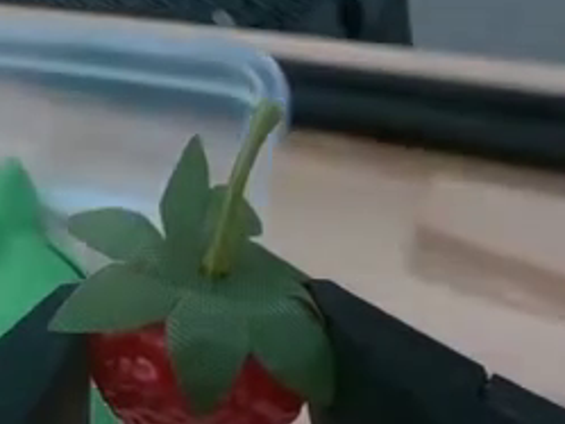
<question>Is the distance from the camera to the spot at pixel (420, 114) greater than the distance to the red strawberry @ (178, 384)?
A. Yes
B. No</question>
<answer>A</answer>
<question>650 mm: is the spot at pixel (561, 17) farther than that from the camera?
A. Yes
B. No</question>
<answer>A</answer>
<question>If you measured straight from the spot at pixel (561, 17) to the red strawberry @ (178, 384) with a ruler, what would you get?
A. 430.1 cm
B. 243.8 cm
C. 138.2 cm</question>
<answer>C</answer>
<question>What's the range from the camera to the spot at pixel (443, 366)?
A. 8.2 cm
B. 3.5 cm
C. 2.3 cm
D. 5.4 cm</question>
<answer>A</answer>
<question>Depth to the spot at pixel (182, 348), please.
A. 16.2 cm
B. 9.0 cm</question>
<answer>B</answer>
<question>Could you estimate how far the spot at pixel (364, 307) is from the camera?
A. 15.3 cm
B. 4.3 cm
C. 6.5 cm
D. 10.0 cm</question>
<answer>D</answer>
